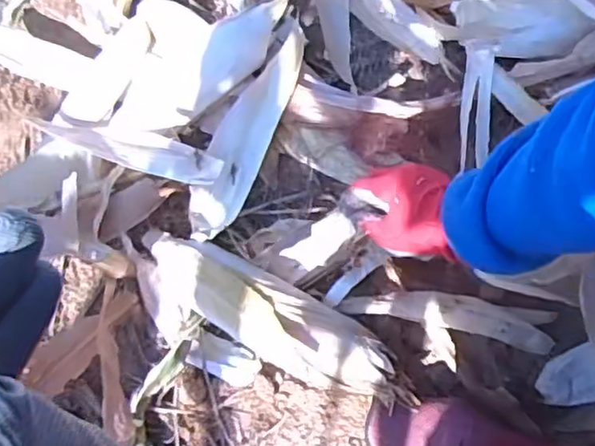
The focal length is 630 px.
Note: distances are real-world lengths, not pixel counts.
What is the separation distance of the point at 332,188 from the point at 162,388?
0.927 ft

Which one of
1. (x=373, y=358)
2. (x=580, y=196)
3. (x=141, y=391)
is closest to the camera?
(x=580, y=196)

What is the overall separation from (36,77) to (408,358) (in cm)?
53.1

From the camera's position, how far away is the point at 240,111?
0.69m

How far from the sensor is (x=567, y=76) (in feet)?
2.15

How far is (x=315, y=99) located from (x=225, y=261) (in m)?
0.20

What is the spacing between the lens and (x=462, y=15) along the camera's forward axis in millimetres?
708

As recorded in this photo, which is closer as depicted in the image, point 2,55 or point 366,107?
point 366,107

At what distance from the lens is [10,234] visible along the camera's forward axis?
15.6cm

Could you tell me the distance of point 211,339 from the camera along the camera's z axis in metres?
0.68

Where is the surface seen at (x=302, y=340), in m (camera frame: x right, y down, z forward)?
(0.005, 0.111, 0.591)

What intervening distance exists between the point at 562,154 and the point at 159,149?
43.7 cm

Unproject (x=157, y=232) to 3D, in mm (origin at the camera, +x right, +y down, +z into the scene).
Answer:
(-151, 10, 689)

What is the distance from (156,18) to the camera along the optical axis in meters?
0.74

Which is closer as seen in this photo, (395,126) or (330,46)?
(395,126)

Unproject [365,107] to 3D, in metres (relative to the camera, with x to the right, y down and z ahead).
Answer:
(0.072, -0.122, 0.658)

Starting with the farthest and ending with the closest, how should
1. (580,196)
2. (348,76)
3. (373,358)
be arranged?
(348,76)
(373,358)
(580,196)

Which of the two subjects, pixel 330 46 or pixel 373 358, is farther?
pixel 330 46

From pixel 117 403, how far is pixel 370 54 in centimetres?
47.6

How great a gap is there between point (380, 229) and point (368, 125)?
0.17 metres

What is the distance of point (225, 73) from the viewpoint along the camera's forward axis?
27.60 inches

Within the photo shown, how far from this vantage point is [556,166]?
386mm

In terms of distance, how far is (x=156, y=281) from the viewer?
0.67 metres
